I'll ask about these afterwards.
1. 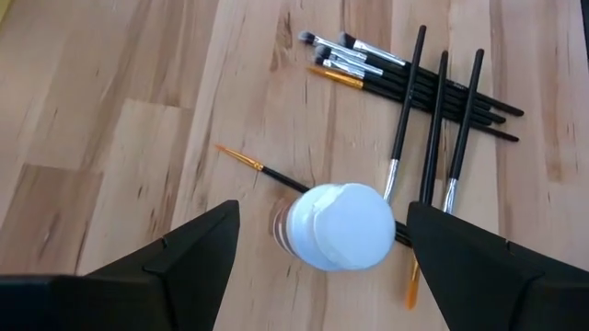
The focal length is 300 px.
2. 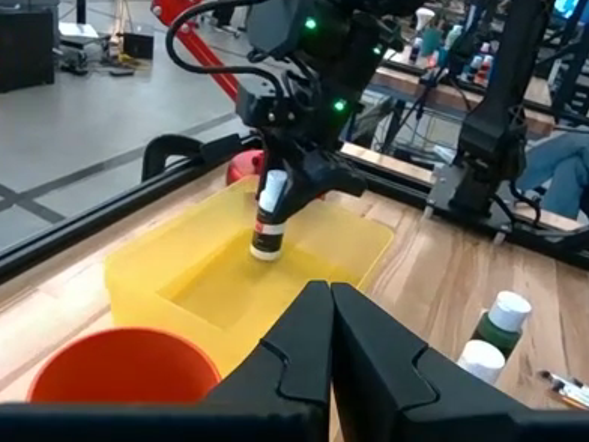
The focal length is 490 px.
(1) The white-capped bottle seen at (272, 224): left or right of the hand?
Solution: Left.
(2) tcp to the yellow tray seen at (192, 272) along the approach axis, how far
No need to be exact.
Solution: 361mm.
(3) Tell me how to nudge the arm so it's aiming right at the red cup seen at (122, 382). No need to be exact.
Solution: 98mm left, 114mm down.
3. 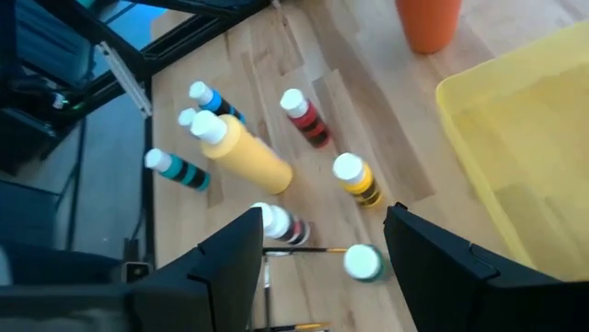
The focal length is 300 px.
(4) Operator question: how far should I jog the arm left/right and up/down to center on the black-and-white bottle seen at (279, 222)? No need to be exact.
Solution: 33mm left, 107mm down.
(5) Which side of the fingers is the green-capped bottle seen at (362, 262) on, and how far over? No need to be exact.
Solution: 40mm right.
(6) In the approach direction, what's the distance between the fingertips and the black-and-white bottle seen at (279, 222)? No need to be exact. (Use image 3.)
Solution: 174mm.
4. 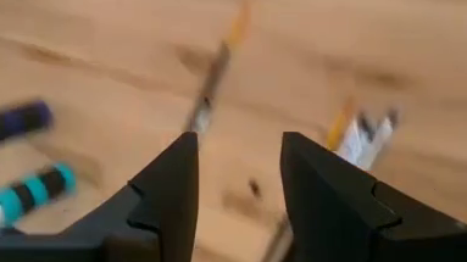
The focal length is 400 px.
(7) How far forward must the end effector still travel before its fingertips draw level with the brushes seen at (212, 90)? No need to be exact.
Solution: 178mm.
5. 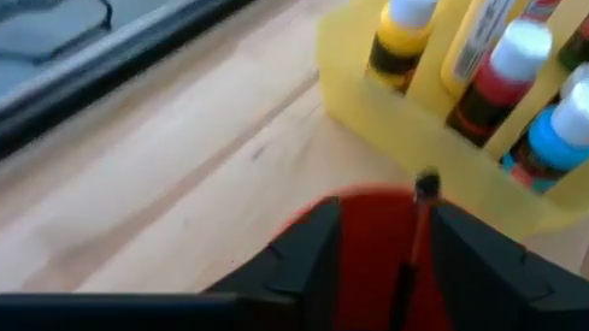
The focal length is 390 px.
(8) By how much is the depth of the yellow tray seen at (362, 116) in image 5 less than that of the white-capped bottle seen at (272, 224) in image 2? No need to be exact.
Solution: 263mm.
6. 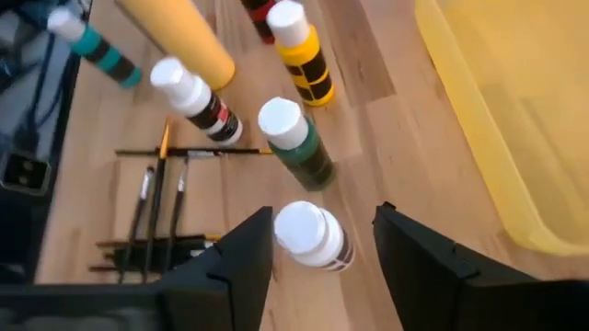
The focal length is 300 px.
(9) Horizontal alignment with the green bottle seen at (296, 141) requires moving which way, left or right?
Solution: Left.
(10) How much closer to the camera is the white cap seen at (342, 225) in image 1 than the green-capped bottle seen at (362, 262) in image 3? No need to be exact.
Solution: 150mm.
